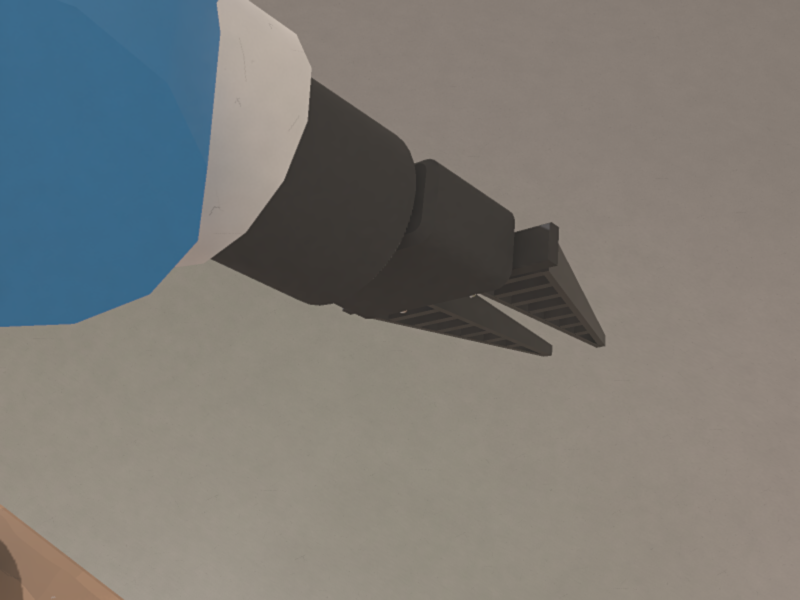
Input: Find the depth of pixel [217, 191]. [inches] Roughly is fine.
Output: 11
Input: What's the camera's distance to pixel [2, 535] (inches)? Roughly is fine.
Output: 25
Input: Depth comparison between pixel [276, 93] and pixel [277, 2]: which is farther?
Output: pixel [277, 2]
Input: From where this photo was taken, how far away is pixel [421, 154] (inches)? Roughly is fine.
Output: 92
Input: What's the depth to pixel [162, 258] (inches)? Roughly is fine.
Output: 10
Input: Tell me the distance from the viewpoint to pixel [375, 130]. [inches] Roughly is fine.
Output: 13
